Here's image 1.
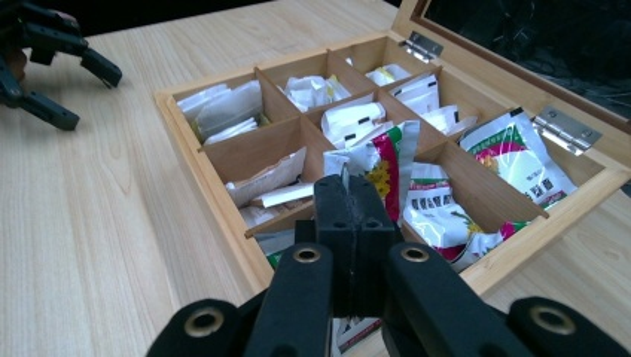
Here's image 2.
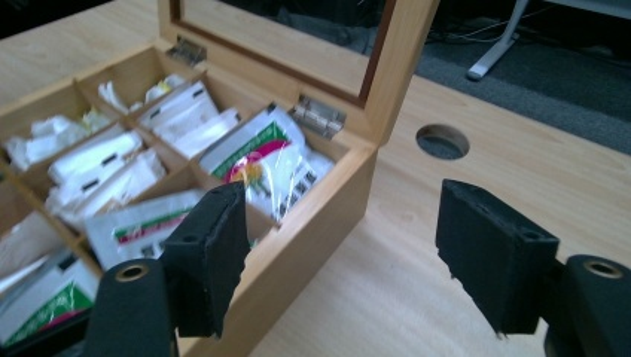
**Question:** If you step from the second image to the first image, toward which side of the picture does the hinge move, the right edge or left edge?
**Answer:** right edge

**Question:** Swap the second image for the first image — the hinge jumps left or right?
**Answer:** right

